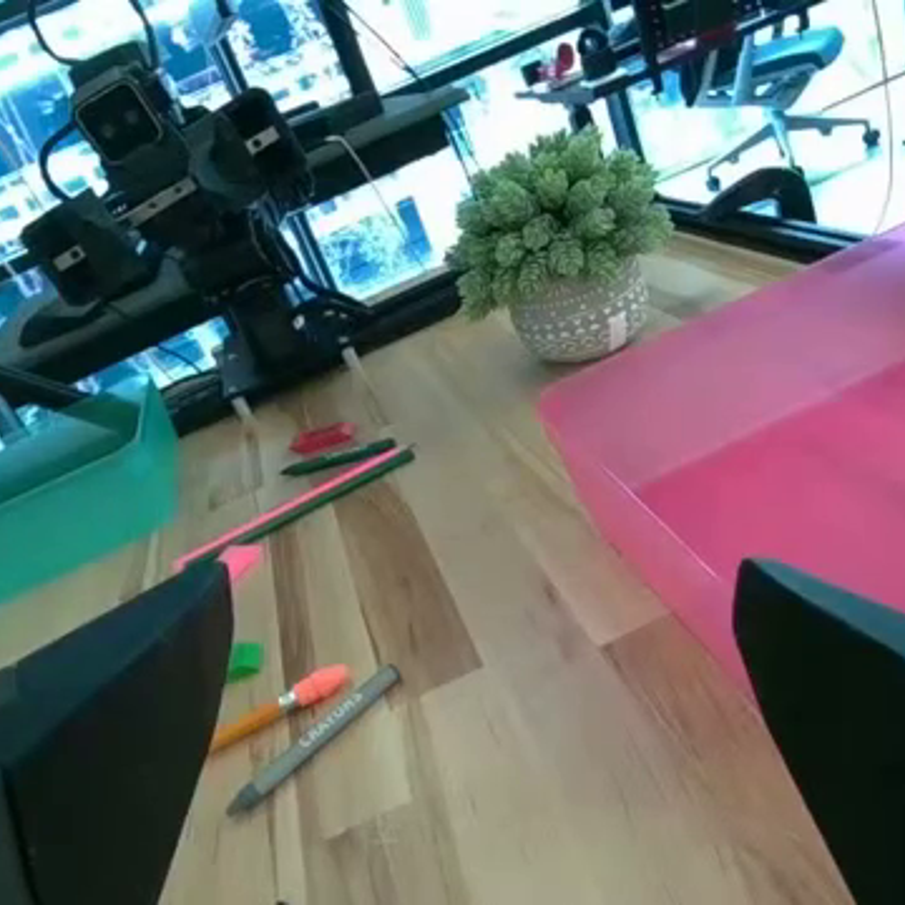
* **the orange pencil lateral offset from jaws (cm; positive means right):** -5
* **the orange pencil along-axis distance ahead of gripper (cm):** 20
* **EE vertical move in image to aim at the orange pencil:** down
